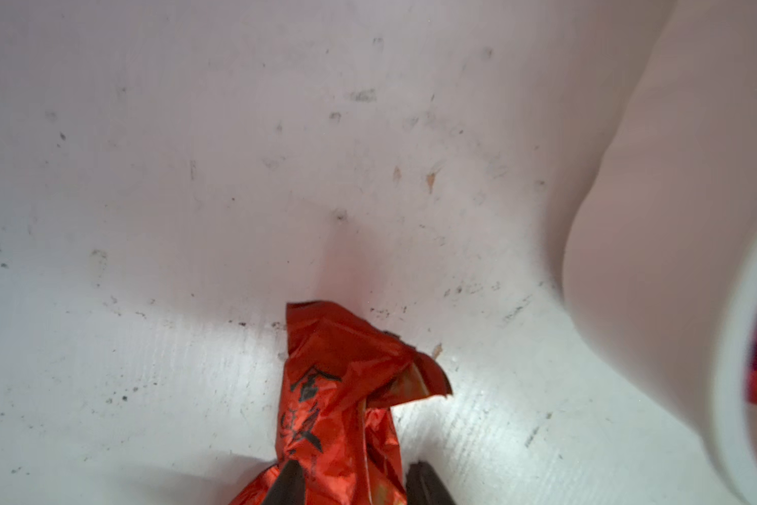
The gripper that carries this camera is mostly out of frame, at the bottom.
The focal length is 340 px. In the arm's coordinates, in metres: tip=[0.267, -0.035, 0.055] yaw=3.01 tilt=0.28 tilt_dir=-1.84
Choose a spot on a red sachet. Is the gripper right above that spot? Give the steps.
Red sachet: pixel (354, 372)
Where the gripper would land: (351, 437)
Offset right in the picture ≈ 0.001 m
Offset up in the picture ≈ 0.022 m
Picture right, in the arm's axes = (cos(yaw), sin(yaw)) = (cos(3.01), sin(3.01)) = (-0.991, 0.131)
Picture up, in the arm's axes = (-sin(yaw), cos(yaw)) = (-0.131, -0.991)
Move = offset right * picture right + offset up * picture up = 0.001 * (-0.991, 0.131) + 0.022 * (-0.131, -0.991) = (-0.004, -0.022) m
Goal = tip + move = (0.267, -0.035) + (-0.004, -0.022) = (0.263, -0.057) m
Length of the move = sqrt((-0.004)^2 + (-0.022)^2) = 0.022 m
Lined up (within 0.02 m)? 0.022 >= 0.02, so no
